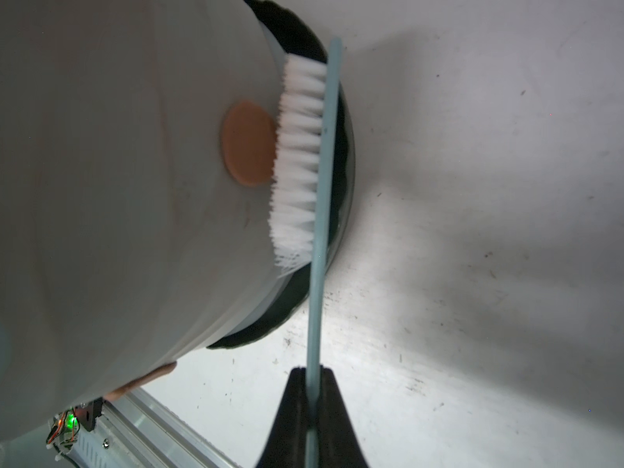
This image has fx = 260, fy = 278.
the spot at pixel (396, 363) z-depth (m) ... 0.147
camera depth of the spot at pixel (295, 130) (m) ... 0.093
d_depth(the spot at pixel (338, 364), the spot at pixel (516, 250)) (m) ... 0.039
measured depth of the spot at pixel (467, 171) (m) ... 0.131
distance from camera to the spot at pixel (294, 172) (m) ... 0.092
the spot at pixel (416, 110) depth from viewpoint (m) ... 0.141
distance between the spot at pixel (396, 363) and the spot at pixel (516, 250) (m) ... 0.080
